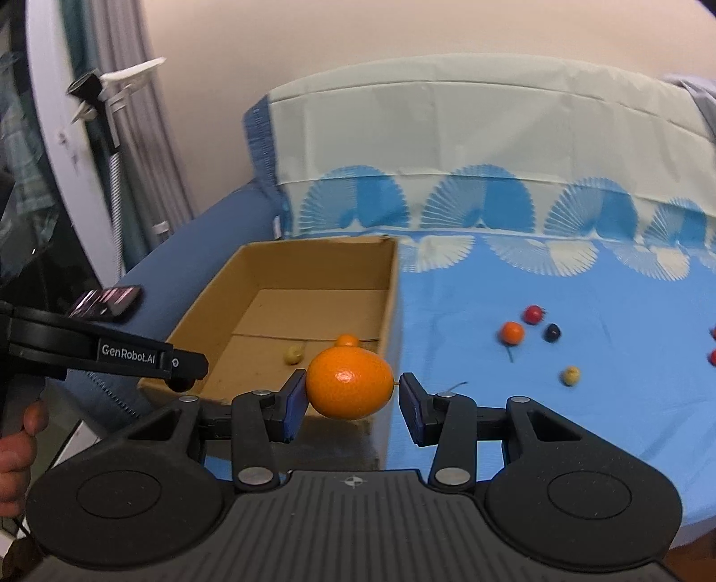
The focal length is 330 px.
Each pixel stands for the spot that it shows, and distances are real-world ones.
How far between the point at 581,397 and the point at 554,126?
0.580 m

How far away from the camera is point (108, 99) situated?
58.5 centimetres

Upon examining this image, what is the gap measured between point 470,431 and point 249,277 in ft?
1.919

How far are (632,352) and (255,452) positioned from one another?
57.9cm

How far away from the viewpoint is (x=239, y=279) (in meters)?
0.578

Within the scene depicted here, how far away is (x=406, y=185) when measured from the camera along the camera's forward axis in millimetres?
731

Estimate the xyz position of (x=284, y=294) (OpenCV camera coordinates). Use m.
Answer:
(-0.134, -0.011, 0.626)

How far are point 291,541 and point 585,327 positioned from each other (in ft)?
1.916

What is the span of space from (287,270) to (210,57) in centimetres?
82.1

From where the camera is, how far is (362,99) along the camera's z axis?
66.9cm

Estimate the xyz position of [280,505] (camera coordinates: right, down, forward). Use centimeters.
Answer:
(-1.3, 3.5, 4.9)

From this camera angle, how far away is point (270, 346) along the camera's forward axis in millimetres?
519

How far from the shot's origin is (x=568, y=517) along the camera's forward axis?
0.129ft

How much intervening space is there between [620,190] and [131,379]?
1035 millimetres

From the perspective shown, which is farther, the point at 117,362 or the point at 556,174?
the point at 556,174

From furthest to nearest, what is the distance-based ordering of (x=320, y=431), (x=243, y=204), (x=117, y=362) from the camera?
(x=243, y=204) > (x=320, y=431) > (x=117, y=362)

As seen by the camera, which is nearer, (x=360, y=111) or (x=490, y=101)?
(x=490, y=101)

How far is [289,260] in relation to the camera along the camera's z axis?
23.63 inches

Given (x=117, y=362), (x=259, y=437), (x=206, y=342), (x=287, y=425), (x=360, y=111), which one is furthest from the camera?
(x=360, y=111)

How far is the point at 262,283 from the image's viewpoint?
2.102 feet

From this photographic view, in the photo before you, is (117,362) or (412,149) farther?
(412,149)

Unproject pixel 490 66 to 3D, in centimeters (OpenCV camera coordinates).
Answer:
(29.8, -51.7, 56.6)

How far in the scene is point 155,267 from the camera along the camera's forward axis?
1.736 ft
